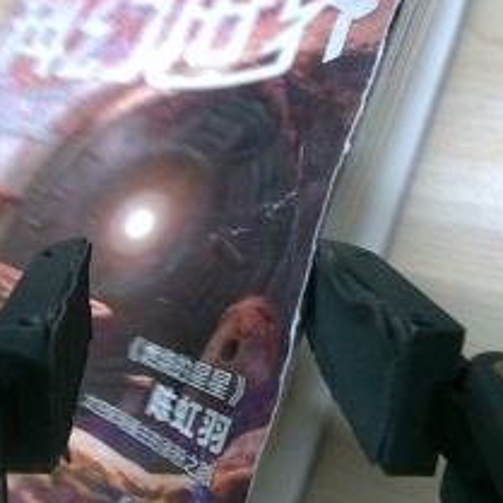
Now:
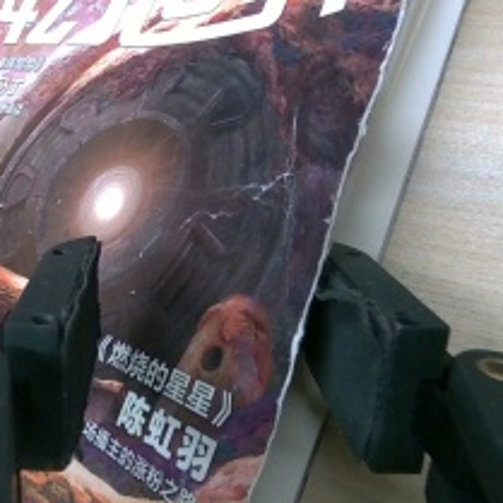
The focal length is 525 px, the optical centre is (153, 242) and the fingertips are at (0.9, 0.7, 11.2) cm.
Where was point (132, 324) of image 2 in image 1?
[161, 327]
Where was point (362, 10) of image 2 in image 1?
[353, 55]
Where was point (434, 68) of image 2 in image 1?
[422, 110]
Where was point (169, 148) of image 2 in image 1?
[196, 177]
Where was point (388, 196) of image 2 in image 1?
[386, 219]
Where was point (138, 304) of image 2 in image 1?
[167, 310]
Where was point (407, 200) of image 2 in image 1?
[402, 223]
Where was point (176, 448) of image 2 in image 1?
[198, 428]
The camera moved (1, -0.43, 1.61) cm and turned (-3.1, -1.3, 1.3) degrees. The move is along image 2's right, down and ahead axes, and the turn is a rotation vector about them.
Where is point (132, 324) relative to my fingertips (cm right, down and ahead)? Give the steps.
Same point in image 1: (161, 327)
Lens distortion: small
With the camera's turn undone = (161, 327) rotated by (3.1, 1.3, -1.3) degrees = (174, 298)
Disparity in x = 174 - 132 = 42 px
Pixels from centre = 174 - 153 = 21 px
Depth = (focal length * move right - pixels from centre * move ahead) / disparity = (525 * 1 - 21 * 1.61) / 42 = (525 - 33.81) / 42 = 491.19 / 42 = 11.7 cm
Right of the camera = (x - centre x) * depth / focal length = (132 - 153) * 11.7 / 525 = -0.5 cm
Down from the camera = (y - centre y) * depth / focal length = (324 - 242) * 11.7 / 525 = 1.8 cm
Offset = (right, down, depth) - fingertips = (-0.5, 1.8, 11.7) - (0.9, 0.7, 11.2) = (-1.4, 1.1, 0.5) cm
Between the fingers? maybe
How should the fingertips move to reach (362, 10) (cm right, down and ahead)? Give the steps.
Same point in image 1: (353, 55)
Lens distortion: small
With the camera's turn undone = (353, 55) rotated by (3.1, 1.3, -1.3) degrees = (366, 16)
Disparity in y = 16 - 10 = 6 px, too small to triangulate
Depth by eye: about 10.6 cm
Right of the camera = (x - centre x) * depth / focal length = (362 - 153) * 10.6 / 525 = 4.2 cm
Down from the camera = (y - centre y) * depth / focal length = (10 - 242) * 10.6 / 525 = -4.7 cm
Offset = (right, down, depth) - fingertips = (4.2, -4.7, 10.6) - (0.9, 0.7, 11.2) = (3.3, -5.4, -0.6) cm
Between the fingers? no
